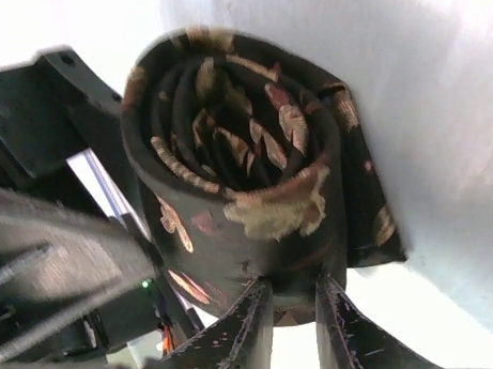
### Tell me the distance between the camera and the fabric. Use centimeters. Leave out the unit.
12.6

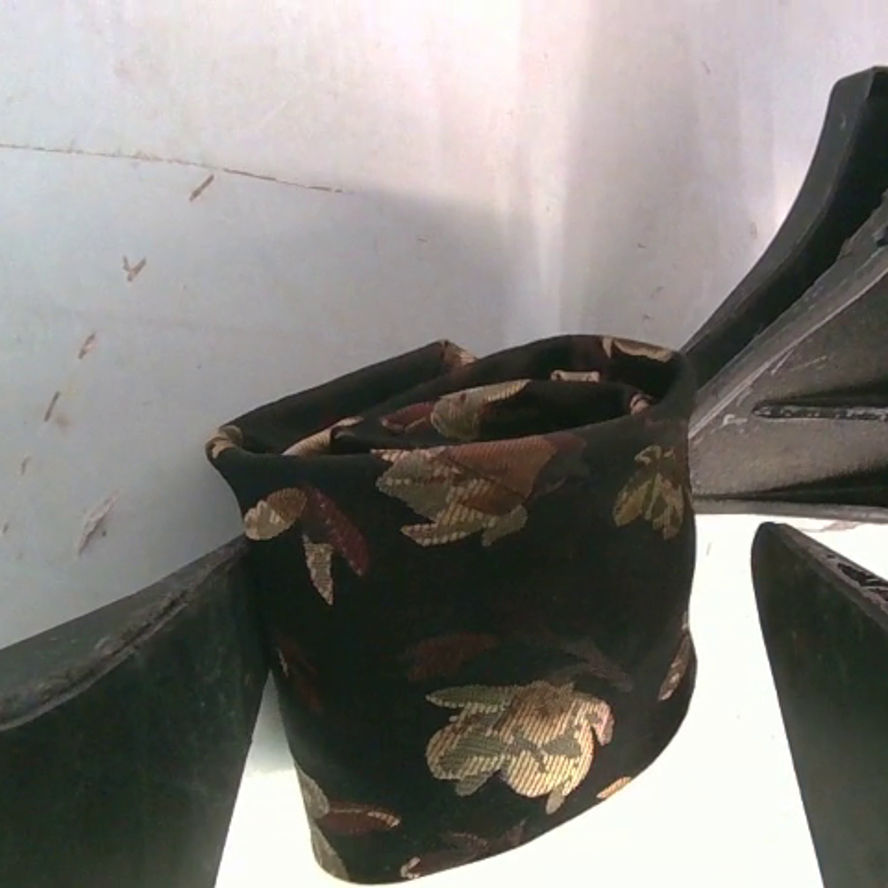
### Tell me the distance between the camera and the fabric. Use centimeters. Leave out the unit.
11.8

